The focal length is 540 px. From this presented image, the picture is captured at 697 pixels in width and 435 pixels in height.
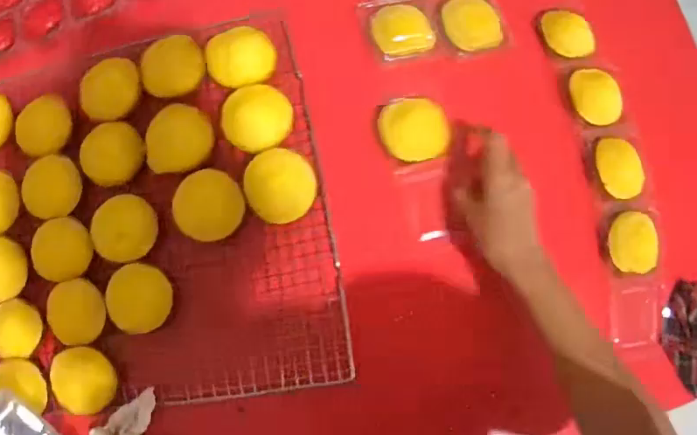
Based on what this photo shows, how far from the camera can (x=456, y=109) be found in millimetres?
561

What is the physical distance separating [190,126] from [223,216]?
0.326 ft

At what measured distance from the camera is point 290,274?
52.2cm

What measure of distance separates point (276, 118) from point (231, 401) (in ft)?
0.92

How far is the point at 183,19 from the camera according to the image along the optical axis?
564 millimetres

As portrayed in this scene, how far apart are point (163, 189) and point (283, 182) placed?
136 millimetres

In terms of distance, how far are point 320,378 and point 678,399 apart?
1.428 ft

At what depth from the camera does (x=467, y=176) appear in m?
0.51

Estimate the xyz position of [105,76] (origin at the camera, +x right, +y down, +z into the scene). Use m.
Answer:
(-0.253, -0.159, 0.524)

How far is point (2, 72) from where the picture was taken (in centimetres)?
54.2

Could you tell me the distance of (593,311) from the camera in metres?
0.53

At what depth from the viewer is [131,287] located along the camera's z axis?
19.61 inches

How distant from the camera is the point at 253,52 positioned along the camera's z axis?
0.53 meters

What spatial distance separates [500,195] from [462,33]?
0.661 feet

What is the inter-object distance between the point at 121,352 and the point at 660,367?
0.60 metres

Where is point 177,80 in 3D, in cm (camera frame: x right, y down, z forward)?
(-17.5, -14.9, 53.6)

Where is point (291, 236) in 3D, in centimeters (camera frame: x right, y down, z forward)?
(-5.6, 1.9, 52.9)

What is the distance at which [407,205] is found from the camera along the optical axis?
541 millimetres
